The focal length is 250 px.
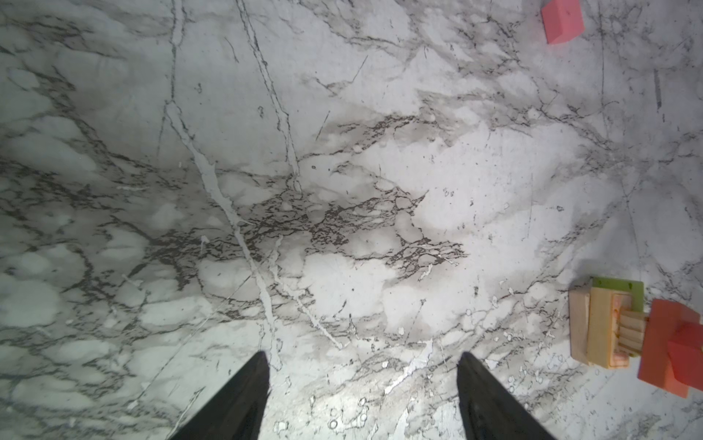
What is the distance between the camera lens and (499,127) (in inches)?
8.19

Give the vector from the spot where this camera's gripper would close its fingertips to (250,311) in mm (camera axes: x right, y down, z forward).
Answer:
(-66, -3, 53)

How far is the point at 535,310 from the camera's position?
21.6cm

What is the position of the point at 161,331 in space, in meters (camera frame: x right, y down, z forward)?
(-0.109, 0.054, 0.134)

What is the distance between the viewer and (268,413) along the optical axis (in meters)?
0.149

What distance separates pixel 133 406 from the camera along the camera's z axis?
0.129 m

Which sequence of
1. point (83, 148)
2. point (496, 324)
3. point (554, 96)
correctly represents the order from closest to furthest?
point (83, 148) → point (496, 324) → point (554, 96)

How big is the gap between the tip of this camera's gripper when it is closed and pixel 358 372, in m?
0.084

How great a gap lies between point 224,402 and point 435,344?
0.506 feet

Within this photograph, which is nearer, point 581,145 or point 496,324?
point 496,324

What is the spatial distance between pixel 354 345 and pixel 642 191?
34.3 centimetres

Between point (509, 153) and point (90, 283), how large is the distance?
11.45 inches

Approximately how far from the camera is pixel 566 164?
232 millimetres

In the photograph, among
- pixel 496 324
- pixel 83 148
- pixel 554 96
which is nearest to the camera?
pixel 83 148

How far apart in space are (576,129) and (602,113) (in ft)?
0.144

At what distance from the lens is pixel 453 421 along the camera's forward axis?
0.260ft

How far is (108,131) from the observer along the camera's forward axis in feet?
0.422

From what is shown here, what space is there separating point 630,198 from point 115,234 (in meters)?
0.435

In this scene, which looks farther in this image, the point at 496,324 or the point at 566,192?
the point at 566,192

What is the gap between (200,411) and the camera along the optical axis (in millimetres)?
65

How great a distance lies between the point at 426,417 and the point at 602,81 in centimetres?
34.2

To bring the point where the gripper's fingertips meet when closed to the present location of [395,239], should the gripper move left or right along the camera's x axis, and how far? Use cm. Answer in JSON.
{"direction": "right", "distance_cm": 2.5}

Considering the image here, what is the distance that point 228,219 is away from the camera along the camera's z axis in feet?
0.474

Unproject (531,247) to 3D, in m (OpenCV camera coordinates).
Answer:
(0.148, 0.018, 0.216)

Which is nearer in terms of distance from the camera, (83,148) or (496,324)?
(83,148)

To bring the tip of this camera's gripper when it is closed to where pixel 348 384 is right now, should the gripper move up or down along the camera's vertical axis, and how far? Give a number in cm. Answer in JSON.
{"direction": "down", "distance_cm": 4.8}

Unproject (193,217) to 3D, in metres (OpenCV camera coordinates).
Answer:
(-0.096, -0.004, 0.139)
